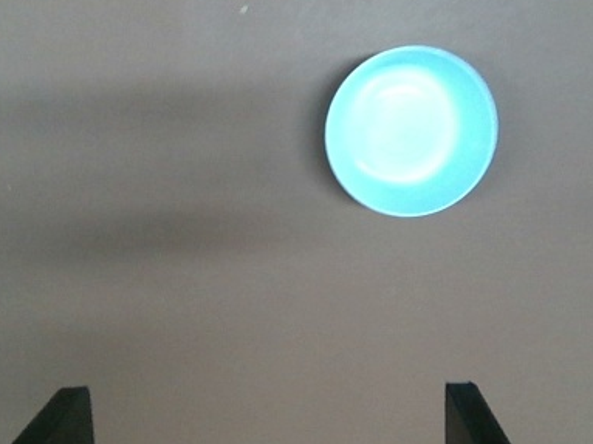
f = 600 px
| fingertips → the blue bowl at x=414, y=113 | 31.6 centimeters |
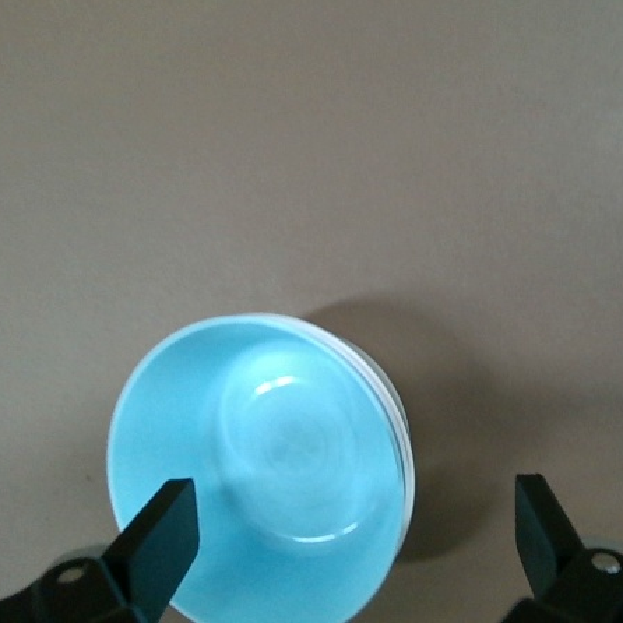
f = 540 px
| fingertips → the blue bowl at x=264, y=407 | 8.6 centimeters |
